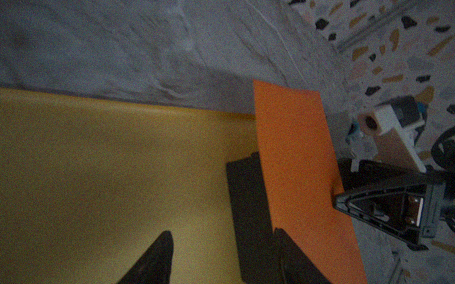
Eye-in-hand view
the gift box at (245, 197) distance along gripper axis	6 cm
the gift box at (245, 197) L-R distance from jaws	right 2 cm
